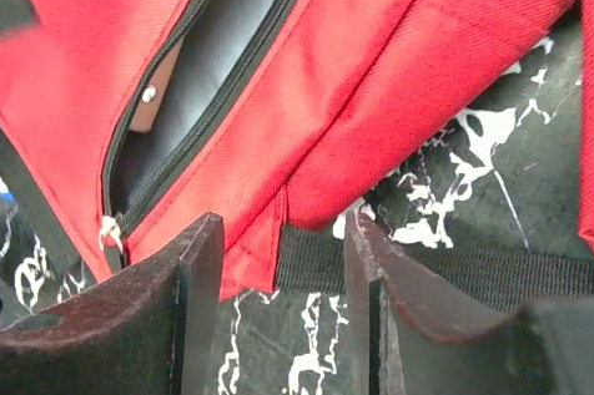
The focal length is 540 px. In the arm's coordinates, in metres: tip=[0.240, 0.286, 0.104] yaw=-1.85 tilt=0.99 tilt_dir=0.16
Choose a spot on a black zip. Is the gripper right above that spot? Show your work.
Black zip: pixel (156, 191)
Where the gripper would land: (406, 199)
Error right in the picture ≈ -0.066 m
Error up in the picture ≈ 0.006 m
Picture right, in the arm's axes = (cos(yaw), sin(yaw)) = (cos(-1.85), sin(-1.85)) = (-0.276, -0.961)
Picture up, in the arm's axes = (-sin(yaw), cos(yaw)) = (0.961, -0.276)
Move = error right · picture right + error up · picture up = -0.066 · (-0.276, -0.961) + 0.006 · (0.961, -0.276) = (0.024, 0.062) m
Goal = tip + move = (0.240, 0.286) + (0.024, 0.062) = (0.264, 0.348) m
Length of the move = √(0.024² + 0.062²) = 0.066 m
Lined up (within 0.02 m)? 0.066 ≥ 0.02, so no
